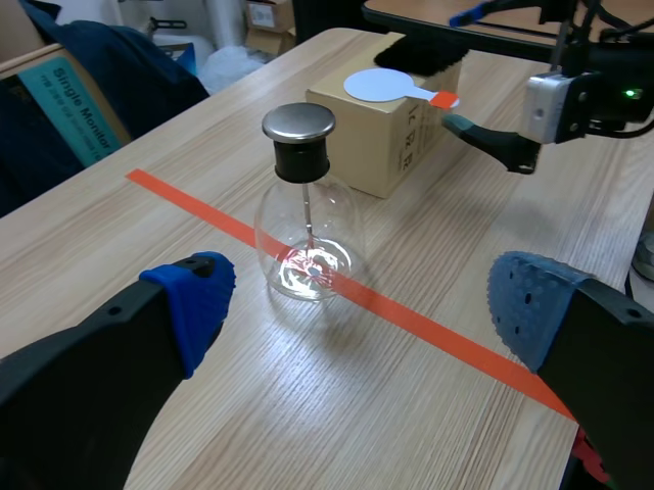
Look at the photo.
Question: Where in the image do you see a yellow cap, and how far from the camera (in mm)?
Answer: not visible

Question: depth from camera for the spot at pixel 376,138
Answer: 389mm

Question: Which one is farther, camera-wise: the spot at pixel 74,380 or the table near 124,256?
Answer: the table near 124,256

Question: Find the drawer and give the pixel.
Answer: not in frame

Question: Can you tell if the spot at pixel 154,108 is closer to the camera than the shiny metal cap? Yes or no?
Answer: no

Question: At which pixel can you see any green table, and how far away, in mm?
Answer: not found

